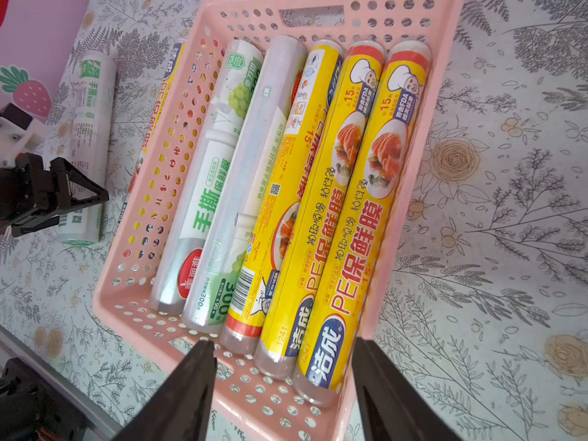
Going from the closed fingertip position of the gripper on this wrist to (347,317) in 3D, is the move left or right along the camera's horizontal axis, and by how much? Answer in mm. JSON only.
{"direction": "right", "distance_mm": 48}

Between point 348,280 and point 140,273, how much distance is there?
0.772ft

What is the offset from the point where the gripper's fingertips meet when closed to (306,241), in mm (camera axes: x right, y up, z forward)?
(15, 32, 134)

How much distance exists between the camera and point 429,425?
0.059 meters

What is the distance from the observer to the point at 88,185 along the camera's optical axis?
1.085ft

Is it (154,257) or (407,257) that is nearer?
(407,257)

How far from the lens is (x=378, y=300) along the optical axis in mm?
174

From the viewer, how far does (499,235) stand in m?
0.220

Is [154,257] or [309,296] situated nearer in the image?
[309,296]

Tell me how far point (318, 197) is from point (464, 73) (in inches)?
7.34

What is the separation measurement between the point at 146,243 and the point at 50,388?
276 mm

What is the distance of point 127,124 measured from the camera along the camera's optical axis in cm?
40.3

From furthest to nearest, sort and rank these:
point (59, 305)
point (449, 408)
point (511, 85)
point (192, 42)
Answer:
point (59, 305), point (192, 42), point (511, 85), point (449, 408)

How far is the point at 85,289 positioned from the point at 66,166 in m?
0.177

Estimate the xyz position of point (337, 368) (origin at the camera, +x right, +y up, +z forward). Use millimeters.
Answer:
(35, -112, 205)

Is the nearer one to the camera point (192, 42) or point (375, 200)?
point (375, 200)

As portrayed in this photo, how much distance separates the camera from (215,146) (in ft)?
0.919

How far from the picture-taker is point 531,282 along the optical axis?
0.208 m

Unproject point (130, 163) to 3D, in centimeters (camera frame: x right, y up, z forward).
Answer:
(-26.5, 8.6, 38.5)

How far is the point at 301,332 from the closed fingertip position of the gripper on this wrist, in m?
0.138

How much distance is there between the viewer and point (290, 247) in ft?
0.780

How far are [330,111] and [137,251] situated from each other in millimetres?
254

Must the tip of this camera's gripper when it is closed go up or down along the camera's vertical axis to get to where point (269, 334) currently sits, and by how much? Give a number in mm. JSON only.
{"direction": "down", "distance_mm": 47}

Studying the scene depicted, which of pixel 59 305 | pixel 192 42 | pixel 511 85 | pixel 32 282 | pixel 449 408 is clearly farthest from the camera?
pixel 32 282

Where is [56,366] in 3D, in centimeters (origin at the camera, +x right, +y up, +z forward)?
(-35.6, -20.4, 35.4)

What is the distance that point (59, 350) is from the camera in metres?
0.358

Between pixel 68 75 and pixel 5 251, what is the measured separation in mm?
353
